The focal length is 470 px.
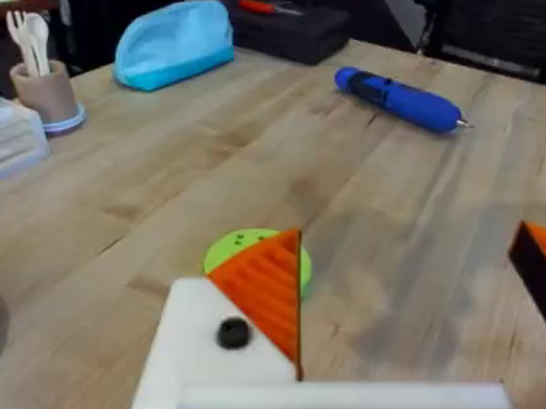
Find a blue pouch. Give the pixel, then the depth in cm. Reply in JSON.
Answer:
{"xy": [173, 41], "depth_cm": 71.1}

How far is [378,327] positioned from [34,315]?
0.854 ft

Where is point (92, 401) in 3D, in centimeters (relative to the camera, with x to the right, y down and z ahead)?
(-11.5, 12.6, 30.0)

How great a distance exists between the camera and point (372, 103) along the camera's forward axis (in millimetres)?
710

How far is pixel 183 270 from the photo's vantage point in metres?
0.40

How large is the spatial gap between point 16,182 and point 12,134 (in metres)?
0.05

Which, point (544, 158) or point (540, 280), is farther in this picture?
point (544, 158)

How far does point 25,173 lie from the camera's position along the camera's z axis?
50.3 centimetres

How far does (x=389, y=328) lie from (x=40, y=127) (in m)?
0.41

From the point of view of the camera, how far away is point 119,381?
1.025 ft

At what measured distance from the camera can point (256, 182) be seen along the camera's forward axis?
51.7 cm

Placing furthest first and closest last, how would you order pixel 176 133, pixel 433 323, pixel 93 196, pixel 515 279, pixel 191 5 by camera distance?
pixel 191 5, pixel 176 133, pixel 93 196, pixel 515 279, pixel 433 323

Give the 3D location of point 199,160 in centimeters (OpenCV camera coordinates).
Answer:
(-8.4, -5.0, 54.8)

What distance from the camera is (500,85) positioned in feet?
2.67

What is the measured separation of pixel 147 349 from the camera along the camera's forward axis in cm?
33.4

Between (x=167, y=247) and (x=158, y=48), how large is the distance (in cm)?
38.2

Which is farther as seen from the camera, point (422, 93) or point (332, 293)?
point (422, 93)

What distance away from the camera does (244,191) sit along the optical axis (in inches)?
19.78
